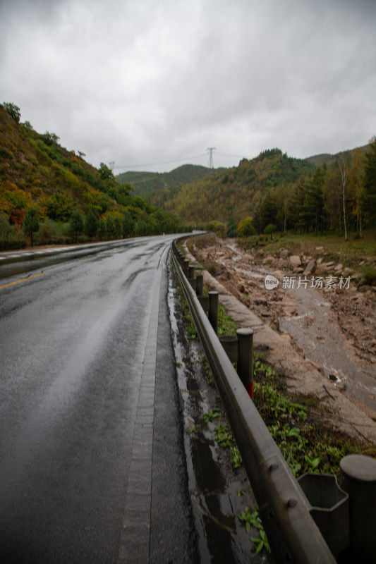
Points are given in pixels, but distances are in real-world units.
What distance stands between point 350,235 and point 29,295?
139 feet

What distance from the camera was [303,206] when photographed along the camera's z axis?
5253 centimetres

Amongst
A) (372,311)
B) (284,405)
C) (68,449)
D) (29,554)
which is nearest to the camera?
(29,554)

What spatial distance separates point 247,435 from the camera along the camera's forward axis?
154 cm

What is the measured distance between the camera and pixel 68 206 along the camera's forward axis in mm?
46469

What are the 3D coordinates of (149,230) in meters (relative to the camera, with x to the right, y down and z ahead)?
(-7.94, -10.66, 63.78)

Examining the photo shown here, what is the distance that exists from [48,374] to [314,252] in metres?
30.6

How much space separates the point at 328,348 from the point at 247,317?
406cm

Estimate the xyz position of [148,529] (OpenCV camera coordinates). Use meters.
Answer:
(-0.21, 1.30, 1.61)

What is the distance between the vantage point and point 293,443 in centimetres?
231

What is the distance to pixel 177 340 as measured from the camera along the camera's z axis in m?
4.67

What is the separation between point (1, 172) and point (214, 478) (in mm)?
59517

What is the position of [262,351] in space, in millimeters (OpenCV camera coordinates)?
(1021, 948, 4176)

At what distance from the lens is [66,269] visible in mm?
11523

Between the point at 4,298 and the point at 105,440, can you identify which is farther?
the point at 4,298

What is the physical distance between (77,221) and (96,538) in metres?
32.3

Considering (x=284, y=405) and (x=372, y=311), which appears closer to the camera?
(x=284, y=405)

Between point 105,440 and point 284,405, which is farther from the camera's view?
point 284,405

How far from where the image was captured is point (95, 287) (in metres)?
8.45

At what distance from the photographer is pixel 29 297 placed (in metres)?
7.01

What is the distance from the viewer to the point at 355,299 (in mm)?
14484

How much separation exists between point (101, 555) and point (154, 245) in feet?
91.4

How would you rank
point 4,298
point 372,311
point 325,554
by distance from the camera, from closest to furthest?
1. point 325,554
2. point 4,298
3. point 372,311
